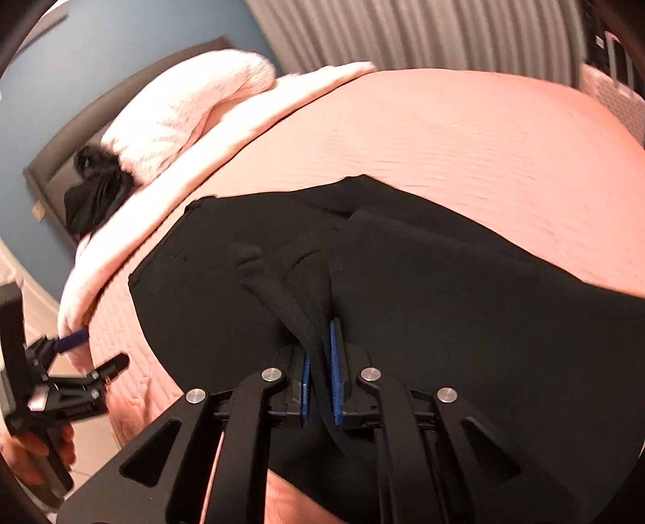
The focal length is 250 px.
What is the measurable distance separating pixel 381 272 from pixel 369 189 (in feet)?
0.481

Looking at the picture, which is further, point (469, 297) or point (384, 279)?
point (384, 279)

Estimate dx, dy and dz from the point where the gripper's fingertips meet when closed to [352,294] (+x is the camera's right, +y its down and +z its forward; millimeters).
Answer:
(30, -8, 100)

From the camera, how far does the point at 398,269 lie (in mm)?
234

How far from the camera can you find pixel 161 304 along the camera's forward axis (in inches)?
13.13

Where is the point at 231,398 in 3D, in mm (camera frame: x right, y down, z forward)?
(-28, 43, 68)

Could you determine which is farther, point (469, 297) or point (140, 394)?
point (140, 394)

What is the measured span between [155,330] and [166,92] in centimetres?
96.0

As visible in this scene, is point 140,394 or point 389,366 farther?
point 140,394

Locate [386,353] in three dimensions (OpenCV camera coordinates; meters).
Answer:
(0.054, 0.073, 0.188)

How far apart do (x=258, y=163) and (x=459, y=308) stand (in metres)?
0.520

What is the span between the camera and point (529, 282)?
0.176 metres

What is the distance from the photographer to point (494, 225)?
23.5cm

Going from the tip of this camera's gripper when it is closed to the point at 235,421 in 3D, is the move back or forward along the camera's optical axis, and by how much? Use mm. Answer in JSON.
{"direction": "back", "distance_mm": 71}

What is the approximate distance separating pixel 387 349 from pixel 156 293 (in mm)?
372

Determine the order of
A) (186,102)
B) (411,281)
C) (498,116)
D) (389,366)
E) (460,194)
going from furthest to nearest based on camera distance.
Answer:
1. (186,102)
2. (498,116)
3. (460,194)
4. (411,281)
5. (389,366)

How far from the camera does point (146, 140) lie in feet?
2.226

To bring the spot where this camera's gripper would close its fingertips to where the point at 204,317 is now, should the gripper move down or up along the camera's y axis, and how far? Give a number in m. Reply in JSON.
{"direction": "down", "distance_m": 0.031}

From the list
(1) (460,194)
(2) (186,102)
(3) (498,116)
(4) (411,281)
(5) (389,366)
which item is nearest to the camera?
(5) (389,366)

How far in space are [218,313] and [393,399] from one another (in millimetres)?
259

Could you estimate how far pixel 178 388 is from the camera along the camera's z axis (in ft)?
0.807

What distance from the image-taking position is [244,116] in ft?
2.555

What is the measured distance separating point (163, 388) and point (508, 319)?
0.399m

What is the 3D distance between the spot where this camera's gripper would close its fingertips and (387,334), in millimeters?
92

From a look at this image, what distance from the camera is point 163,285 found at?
1.190 feet

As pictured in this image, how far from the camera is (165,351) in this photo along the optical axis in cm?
27.3

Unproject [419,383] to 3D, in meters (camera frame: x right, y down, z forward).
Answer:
(0.076, 0.091, 0.165)
